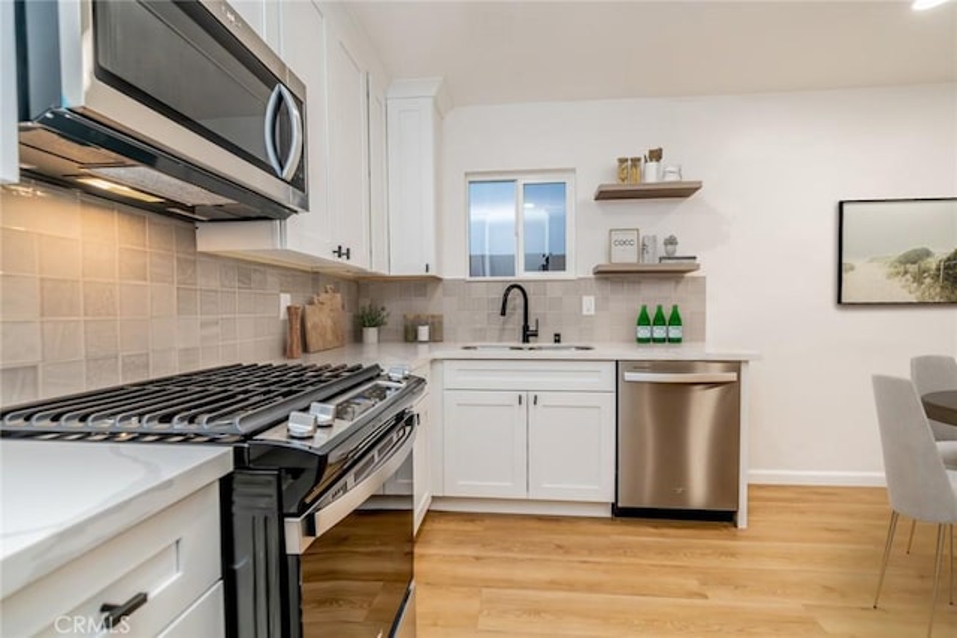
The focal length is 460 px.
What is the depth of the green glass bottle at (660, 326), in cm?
287.1
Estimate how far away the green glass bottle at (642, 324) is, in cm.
289.8
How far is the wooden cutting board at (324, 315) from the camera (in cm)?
243.2
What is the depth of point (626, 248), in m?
2.91
